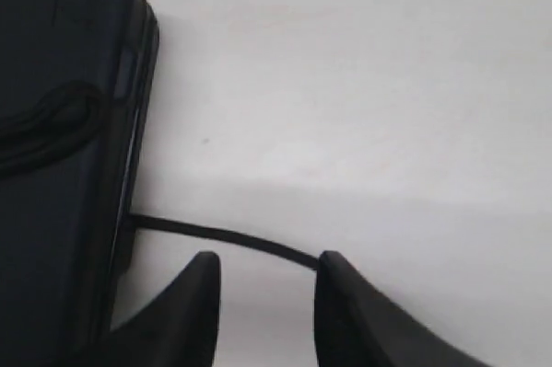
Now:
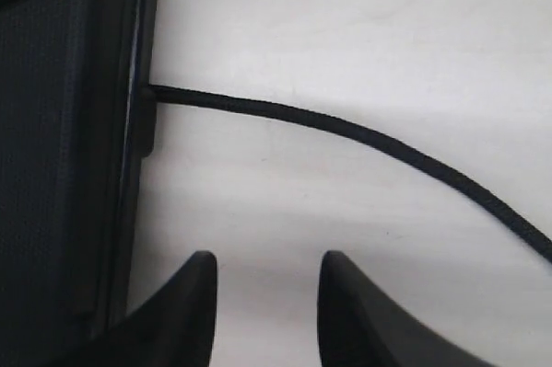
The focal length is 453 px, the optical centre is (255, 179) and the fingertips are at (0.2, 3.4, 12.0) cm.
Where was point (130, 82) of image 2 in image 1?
[119, 210]
